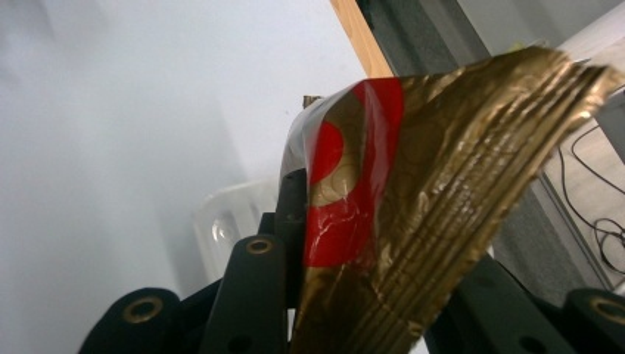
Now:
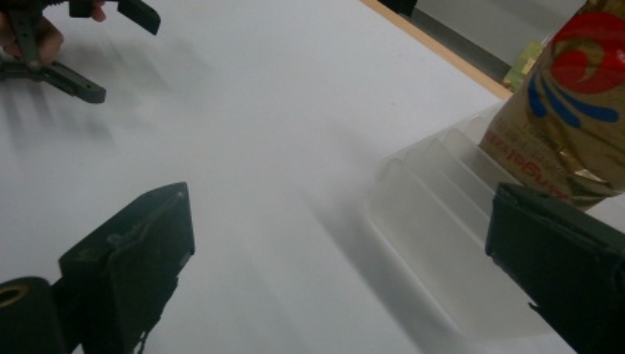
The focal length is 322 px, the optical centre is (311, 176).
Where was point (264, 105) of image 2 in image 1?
[153, 82]
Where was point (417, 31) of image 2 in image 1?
[364, 26]
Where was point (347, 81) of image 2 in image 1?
[253, 75]
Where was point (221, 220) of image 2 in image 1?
[65, 200]
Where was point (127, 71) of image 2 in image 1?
out of view
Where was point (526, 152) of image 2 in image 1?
hidden
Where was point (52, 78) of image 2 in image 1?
out of view
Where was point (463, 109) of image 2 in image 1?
hidden
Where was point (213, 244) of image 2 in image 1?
[48, 222]
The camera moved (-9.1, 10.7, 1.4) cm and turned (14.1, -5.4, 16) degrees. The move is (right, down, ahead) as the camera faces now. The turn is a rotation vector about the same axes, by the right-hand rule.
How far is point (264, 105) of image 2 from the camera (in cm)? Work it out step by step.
Match in image 1: (153, 82)
Lens distortion: small
With the camera's turn undone = (153, 82) rotated by (-14.1, 5.4, -16) degrees = (184, 204)
Disparity in y = 204 - 105 = 99 px
Pixels from centre = 204 - 176 = 28 px
Depth = (focal length * move down - pixels from centre * move ahead) / disparity = (322 * 10.7 - 28 * 1.4) / 99 = (3445.4 - 39.2) / 99 = 3406.2 / 99 = 34.4 cm
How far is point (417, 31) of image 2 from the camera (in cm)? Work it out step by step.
Match in image 1: (364, 26)
Lens distortion: small
With the camera's turn undone = (364, 26) rotated by (-14.1, 5.4, -16) degrees = (360, 100)
Disparity in y = 100 - 31 = 69 px
Pixels from centre = 100 - 176 = -76 px
Depth = (focal length * move down - pixels from centre * move ahead) / disparity = (322 * 10.7 - (-76) * 1.4) / 69 = (3445.4 - (-106.4)) / 69 = 3551.8 / 69 = 51.5 cm
